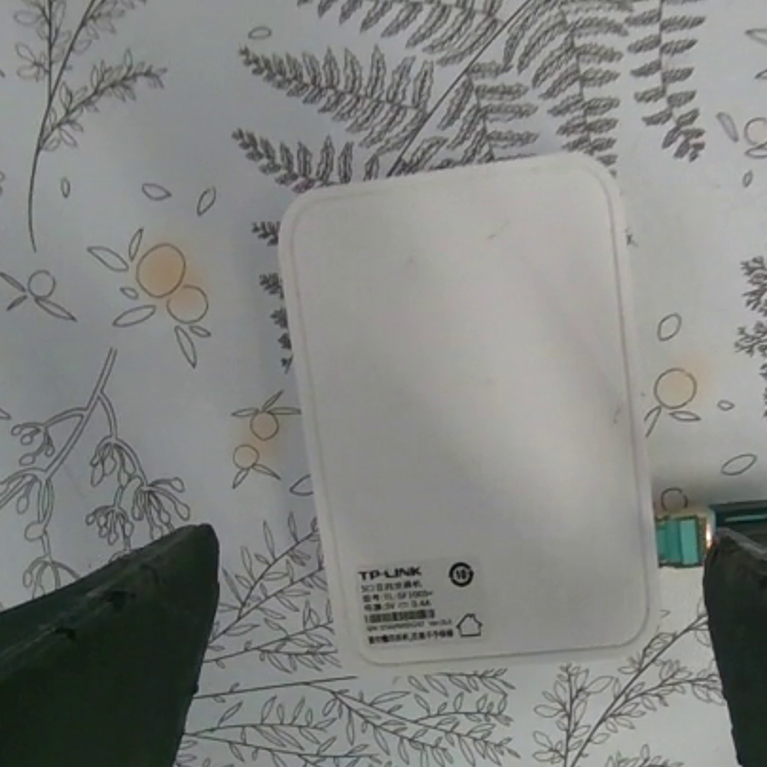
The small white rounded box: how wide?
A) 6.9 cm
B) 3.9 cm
A)
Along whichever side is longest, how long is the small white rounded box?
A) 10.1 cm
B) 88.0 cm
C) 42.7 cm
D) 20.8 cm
A)
